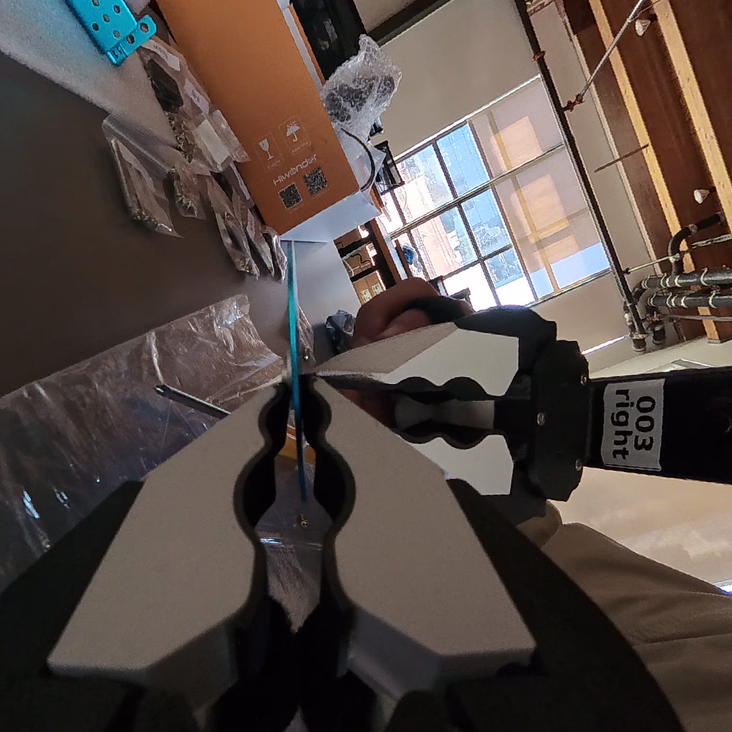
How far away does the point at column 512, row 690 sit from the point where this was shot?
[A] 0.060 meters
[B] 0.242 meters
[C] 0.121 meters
[A] 0.060 meters
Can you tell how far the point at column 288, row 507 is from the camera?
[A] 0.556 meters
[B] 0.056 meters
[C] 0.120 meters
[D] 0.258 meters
[D] 0.258 meters
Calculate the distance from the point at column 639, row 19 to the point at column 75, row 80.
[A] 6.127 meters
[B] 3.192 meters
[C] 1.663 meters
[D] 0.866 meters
[A] 6.127 meters
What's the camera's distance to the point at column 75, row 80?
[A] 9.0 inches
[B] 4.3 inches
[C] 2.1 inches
[A] 9.0 inches
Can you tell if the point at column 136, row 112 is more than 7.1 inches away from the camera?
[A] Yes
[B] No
[A] Yes
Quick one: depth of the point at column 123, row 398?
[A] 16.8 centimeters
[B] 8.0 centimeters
[A] 16.8 centimeters
